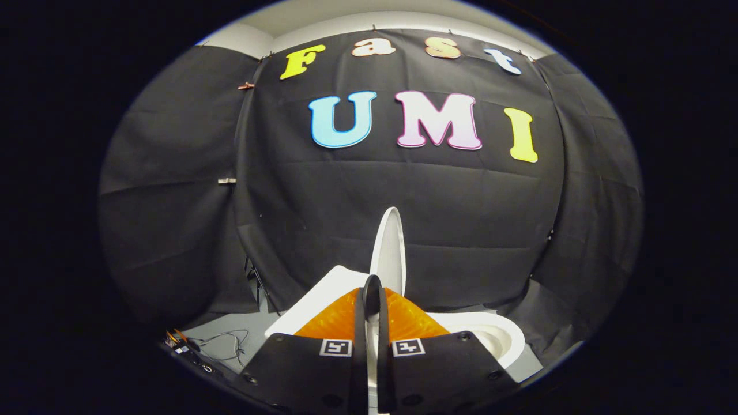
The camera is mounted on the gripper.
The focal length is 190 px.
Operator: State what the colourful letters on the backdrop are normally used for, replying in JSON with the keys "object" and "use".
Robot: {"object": "colourful letters", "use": "spelling out words or names for display"}
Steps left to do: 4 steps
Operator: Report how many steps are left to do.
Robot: There are 4 steps left to do.
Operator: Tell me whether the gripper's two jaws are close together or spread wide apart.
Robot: The gripper's two jaws are close together.
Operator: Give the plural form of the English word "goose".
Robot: The plural of "goose" is "geese".
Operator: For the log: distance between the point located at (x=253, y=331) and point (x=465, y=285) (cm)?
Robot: 142.8 centimeters.
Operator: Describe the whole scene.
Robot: A wide-angle view looks past a black and orange gripper towards a black cloth backdrop with colourful letters on it. White objects sit just beyond the jaws, and some dark cables lie on a pale surface at the lower left.
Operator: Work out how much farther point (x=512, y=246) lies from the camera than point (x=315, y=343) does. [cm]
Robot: 61.6 centimeters.
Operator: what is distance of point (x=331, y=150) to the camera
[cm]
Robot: 76.0 centimeters.
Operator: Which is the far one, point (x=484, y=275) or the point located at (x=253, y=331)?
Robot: The point located at (x=253, y=331).
